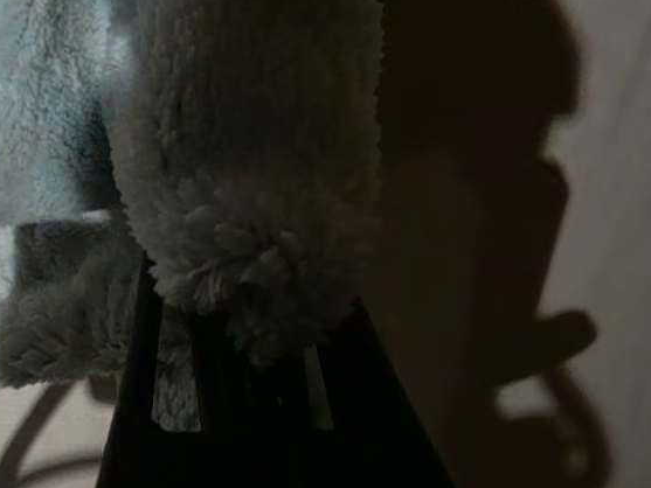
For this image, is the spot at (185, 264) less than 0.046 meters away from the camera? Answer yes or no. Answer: No
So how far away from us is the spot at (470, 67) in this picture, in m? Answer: About 0.181 meters
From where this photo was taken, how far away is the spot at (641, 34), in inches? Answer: About 7.4 inches
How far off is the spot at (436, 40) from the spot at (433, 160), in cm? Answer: About 2.9 centimeters
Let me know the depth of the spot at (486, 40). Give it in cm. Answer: About 17.9 centimeters
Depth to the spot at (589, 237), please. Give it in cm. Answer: About 21.0 centimeters
